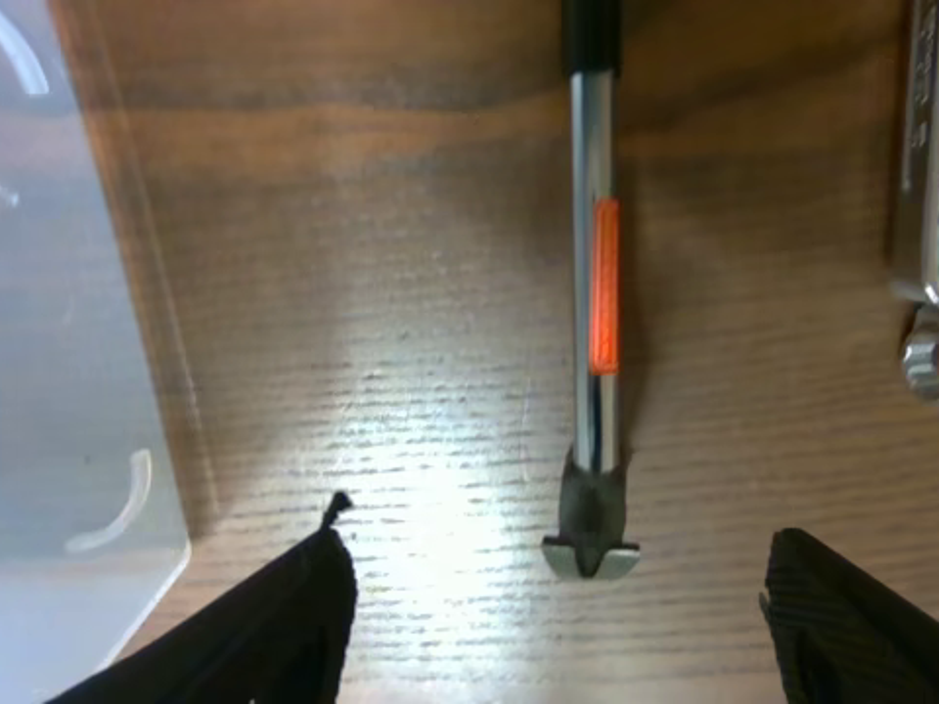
1. Is the container at (34, 333) less or more of a hazard to an arm working on the right side of the view than to one on the left?
Options: more | less
less
2. Pushed sideways the short way to the frame's border, which border does the silver metal wrench at (934, 218) hit, left or right?
Options: right | left
right
3. Using clock directions with 12 straight ahead, is the silver metal wrench at (934, 218) nearer 9 o'clock or 3 o'clock for someone behind the camera facing the same way?
Options: 9 o'clock | 3 o'clock
3 o'clock
